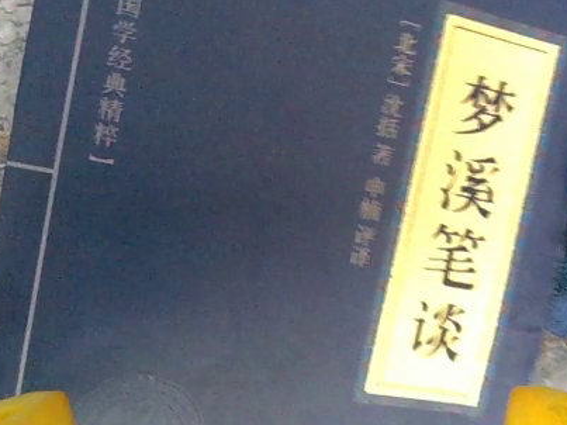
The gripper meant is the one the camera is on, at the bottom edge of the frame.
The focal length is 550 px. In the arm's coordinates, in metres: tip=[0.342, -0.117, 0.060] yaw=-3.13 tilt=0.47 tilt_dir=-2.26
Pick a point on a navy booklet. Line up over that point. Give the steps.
Navy booklet: at (279, 244)
Going straight down, the gripper lands at: (240, 355)
Offset right in the image ≈ 0.008 m
Offset up in the image ≈ 0.025 m
Image right, in the arm's axes = (cos(yaw), sin(yaw)) = (cos(-3.13), sin(-3.13)) = (-1.000, -0.012)
Image up, in the arm's axes = (-sin(yaw), cos(yaw)) = (0.012, -1.000)
Move = offset right × image right + offset up × image up = 0.008 × (-1.000, -0.012) + 0.025 × (0.012, -1.000) = (-0.008, -0.025) m
Goal = tip + move = (0.342, -0.117) + (-0.008, -0.025) = (0.334, -0.142) m
Distance to move = √((-0.008)² + (-0.025)²) = 0.026 m
Already lined up (within 0.02 m)? 0.026 ≥ 0.02, so no
